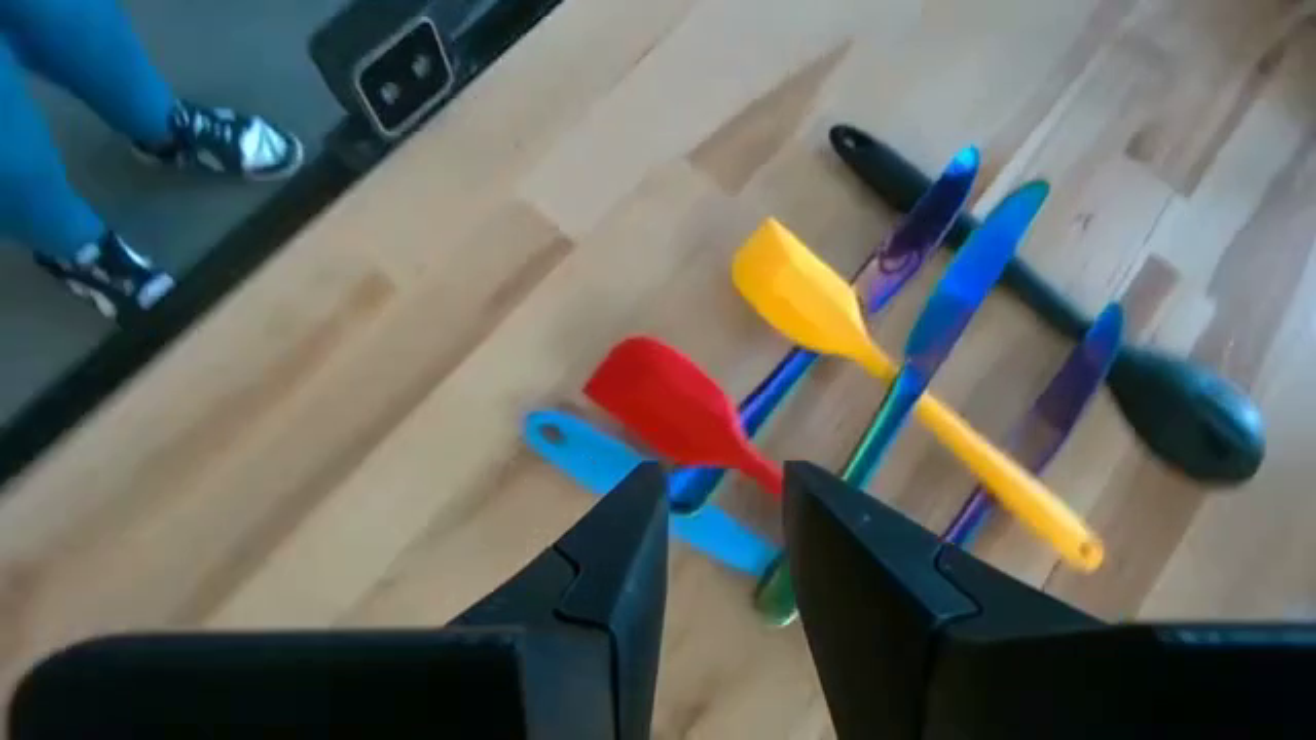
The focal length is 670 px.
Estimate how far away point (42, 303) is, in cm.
109.0
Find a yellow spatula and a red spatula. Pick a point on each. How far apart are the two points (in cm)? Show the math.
Yellow spatula: at (792, 288), depth ≈ 29.0 cm
Red spatula: at (650, 387), depth ≈ 27.6 cm
Gap in the image plane ≈ 7.5 cm
Depth gap = 29.0 − 27.6 = 1.4 cm
Total distance = √(gap in the image plane² + depth gap²) = √(7.5² + 1.4²) = 7.6 cm
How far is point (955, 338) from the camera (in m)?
0.29
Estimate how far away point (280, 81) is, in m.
1.22
